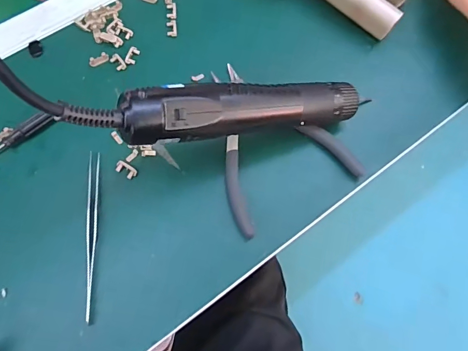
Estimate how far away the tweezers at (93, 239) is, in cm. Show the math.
Opposite edges: (95, 154), (88, 325)
Physical span across the line of sight ≈ 13.6 cm
Span in pixels = √((95 − 88)² + (325 − 154)²) = 171 px
Focal length ≈ 370 px
Depth = focal length × physical span / span in pixels = 370 × 13.6 / 171 = 29.4 cm
